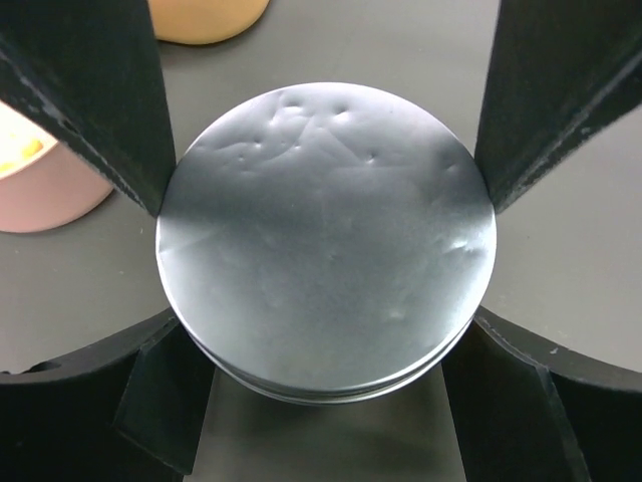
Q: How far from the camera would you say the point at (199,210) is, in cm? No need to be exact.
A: The point at (199,210) sits 9 cm from the camera.
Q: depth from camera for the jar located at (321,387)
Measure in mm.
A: The range from the camera to the jar located at (321,387) is 79 mm.
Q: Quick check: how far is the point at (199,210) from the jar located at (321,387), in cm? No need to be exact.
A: Measured point to point, the point at (199,210) and the jar located at (321,387) are 5 cm apart.
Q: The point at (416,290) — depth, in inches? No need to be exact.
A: The camera is separated from the point at (416,290) by 3 in.
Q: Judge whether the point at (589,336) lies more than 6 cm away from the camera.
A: yes
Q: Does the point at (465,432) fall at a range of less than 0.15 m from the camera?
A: yes
